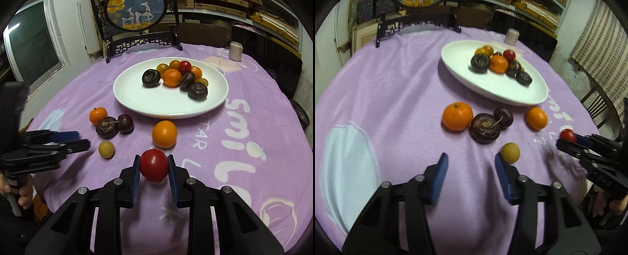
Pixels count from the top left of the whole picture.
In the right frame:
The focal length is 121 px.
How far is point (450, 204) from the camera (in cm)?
10.3
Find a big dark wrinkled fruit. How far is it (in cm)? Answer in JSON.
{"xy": [485, 128], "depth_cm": 14.7}
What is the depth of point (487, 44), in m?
0.307
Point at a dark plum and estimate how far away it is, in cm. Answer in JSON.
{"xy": [502, 118], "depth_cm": 16.2}
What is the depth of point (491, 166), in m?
0.139
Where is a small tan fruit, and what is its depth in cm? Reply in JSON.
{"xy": [510, 152], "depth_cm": 13.5}
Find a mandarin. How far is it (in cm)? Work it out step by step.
Position in the image: (457, 116)
Edge pixels: (448, 129), (466, 103)
Apparent size = sqrt((466 - 448)^2 + (129 - 103)^2) = 32 px
Physical size ≈ 3.8 cm
Depth = focal length * physical size / apparent size = 121 * 3.8 / 32 = 14.4 cm
